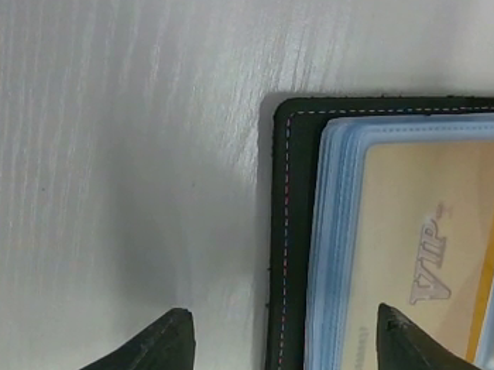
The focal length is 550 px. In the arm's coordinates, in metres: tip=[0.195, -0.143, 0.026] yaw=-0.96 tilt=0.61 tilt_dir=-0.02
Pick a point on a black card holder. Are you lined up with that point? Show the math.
Black card holder: at (298, 122)
Going straight down, the gripper lands at: (273, 309)
Gap right in the image: about 0.007 m
Gap up in the image: about 0.051 m
Image right, in the arm's axes = (cos(yaw), sin(yaw)) = (cos(-0.96), sin(-0.96)) = (0.574, -0.819)
Image up, in the arm's axes = (-sin(yaw), cos(yaw)) = (0.819, 0.574)
Move = gap right * image right + gap up * image up = 0.007 * (0.574, -0.819) + 0.051 * (0.819, 0.574) = (0.046, 0.024) m
New position = tip + move = (0.195, -0.143) + (0.046, 0.024) = (0.241, -0.119) m
Length of the move = sqrt(0.046^2 + 0.024^2) = 0.052 m
Lined up (within 0.02 m)? 0.052 >= 0.02, so no
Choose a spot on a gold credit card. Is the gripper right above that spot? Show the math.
Gold credit card: at (434, 197)
Going straight down, the gripper lands at: (273, 309)
Gap right in the image: about 0.047 m
Gap up in the image: about 0.029 m
Image right, in the arm's axes = (cos(yaw), sin(yaw)) = (cos(-0.96), sin(-0.96)) = (0.574, -0.819)
Image up, in the arm's axes = (-sin(yaw), cos(yaw)) = (0.819, 0.574)
Move = gap right * image right + gap up * image up = 0.047 * (0.574, -0.819) + 0.029 * (0.819, 0.574) = (0.051, -0.022) m
New position = tip + move = (0.195, -0.143) + (0.051, -0.022) = (0.246, -0.165) m
Length of the move = sqrt(0.051^2 + (-0.022)^2) = 0.056 m
Lined up (within 0.02 m)? 0.056 >= 0.02, so no
